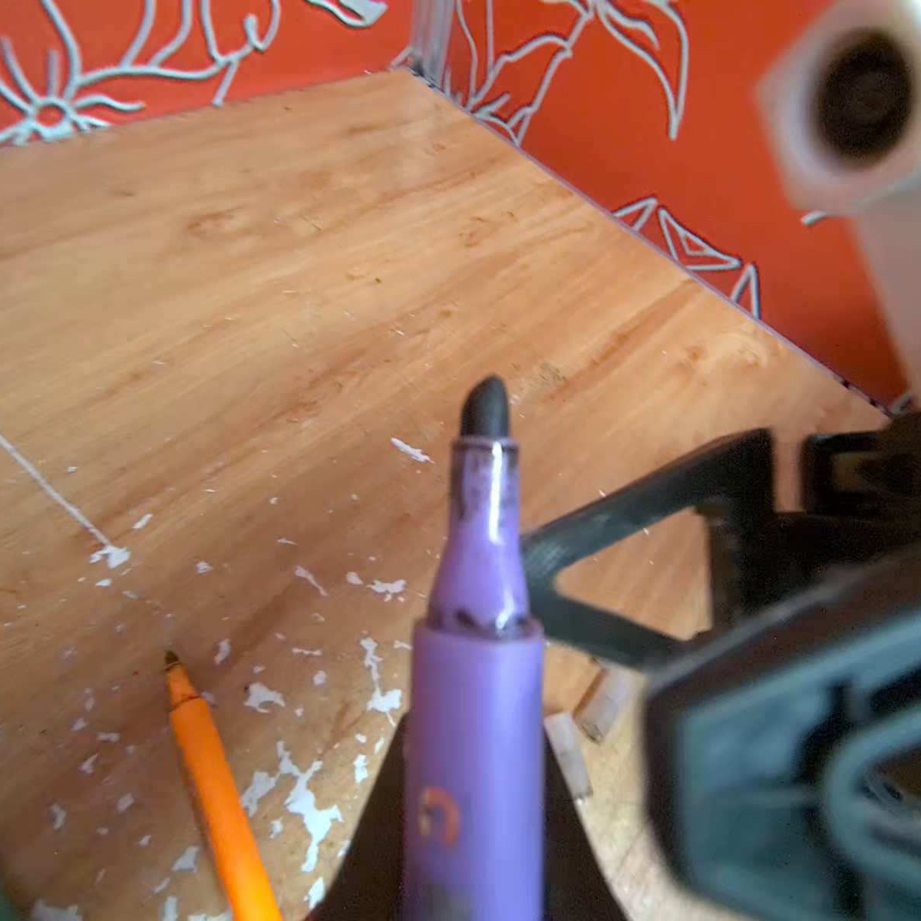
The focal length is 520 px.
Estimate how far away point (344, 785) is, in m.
0.240
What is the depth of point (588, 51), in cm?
58.6
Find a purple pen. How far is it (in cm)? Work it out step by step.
Pixel: (473, 743)
Edges: (414, 648), (543, 650)
Size in pixels = √((543 - 414)² + (650 - 648)²) = 129 px
Physical size ≈ 1.4 cm
Depth = focal length · physical size / size in pixels = 520 · 1.4 / 129 = 5.6 cm
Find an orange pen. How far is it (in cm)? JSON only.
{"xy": [233, 846], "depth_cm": 21.1}
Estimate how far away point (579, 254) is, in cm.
52.0
